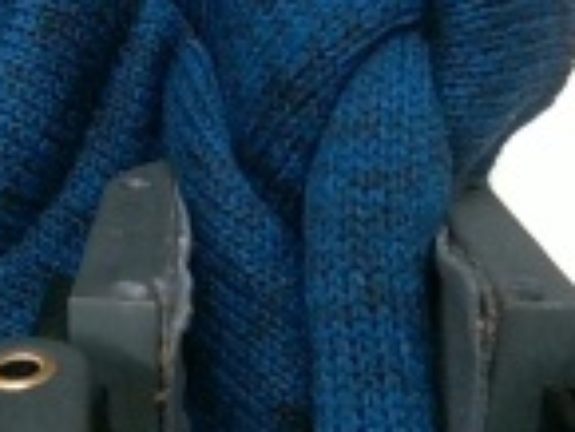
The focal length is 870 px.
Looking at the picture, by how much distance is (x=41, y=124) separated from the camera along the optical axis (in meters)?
0.092

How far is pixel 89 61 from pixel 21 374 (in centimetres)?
3.9

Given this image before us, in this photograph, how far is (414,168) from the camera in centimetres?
8.0

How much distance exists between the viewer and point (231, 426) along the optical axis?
0.282 feet

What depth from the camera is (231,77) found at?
0.085 meters

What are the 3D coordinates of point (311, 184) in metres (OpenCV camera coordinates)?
(0.002, -0.003, 0.081)

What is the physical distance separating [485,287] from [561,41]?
2.8cm

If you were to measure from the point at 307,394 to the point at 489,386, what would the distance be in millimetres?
18

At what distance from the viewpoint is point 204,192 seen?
86 millimetres

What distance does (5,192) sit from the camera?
0.297 ft

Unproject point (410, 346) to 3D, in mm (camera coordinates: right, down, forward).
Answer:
(11, 12, 80)

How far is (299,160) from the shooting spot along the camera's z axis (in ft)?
0.270

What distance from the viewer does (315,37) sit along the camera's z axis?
0.081 m

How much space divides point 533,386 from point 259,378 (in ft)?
0.085

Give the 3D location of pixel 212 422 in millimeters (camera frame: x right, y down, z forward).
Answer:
(-8, 21, 87)

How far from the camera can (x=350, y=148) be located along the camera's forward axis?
3.14 inches

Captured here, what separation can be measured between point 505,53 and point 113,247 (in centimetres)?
4.1

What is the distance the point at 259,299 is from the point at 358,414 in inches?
0.56
